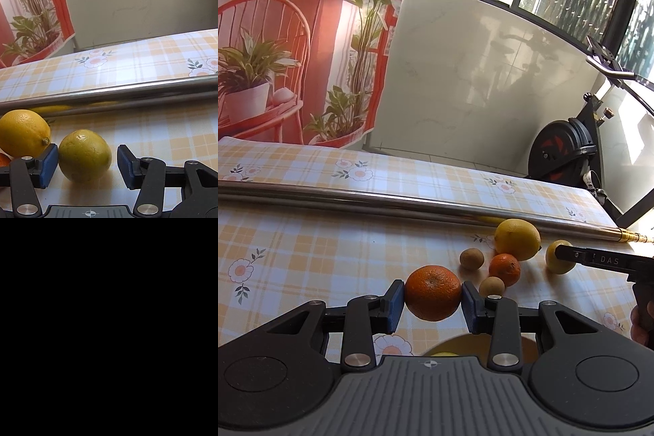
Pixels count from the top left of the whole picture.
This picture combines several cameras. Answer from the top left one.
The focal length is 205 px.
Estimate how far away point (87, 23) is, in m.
1.266
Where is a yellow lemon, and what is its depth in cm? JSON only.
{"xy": [23, 133], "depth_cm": 18.9}
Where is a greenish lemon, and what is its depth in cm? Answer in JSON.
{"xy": [84, 155], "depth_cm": 13.5}
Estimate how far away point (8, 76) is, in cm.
38.5
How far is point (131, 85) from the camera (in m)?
0.219
